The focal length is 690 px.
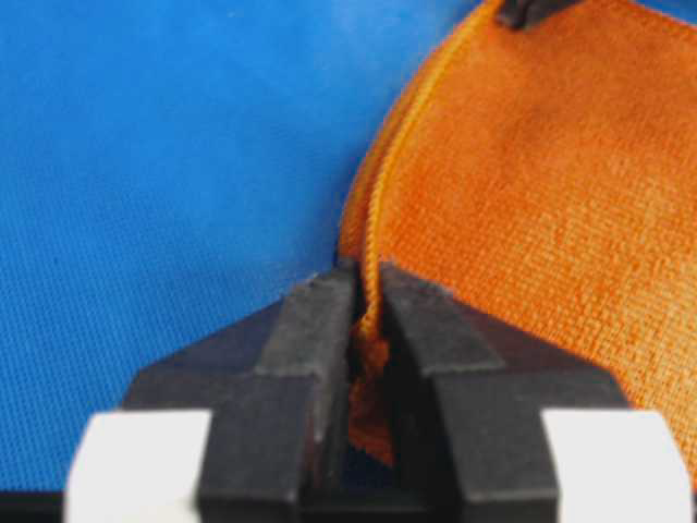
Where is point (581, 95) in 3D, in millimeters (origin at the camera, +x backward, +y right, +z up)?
(-192, 68, 45)

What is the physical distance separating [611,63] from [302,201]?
0.100 metres

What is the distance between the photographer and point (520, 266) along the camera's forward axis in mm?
172

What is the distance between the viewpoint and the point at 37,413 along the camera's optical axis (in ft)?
0.485

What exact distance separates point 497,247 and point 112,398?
0.097 meters

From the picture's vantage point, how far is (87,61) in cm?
18.3

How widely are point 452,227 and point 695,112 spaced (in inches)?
3.10

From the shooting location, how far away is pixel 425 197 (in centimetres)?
17.8

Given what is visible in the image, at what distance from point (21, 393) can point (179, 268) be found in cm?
4.3

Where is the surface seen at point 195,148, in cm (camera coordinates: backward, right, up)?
(-17.5, -3.5, 2.7)

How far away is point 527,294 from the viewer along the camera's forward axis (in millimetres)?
169

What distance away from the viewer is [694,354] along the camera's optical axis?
166mm

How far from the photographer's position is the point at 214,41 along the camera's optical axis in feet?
0.615

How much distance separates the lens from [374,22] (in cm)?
19.3

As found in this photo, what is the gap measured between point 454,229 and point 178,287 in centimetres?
6.9

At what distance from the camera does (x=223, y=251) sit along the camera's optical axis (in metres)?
0.164

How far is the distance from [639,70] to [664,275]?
62 mm

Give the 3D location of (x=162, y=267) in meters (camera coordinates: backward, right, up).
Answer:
(-0.162, -0.040, -0.002)
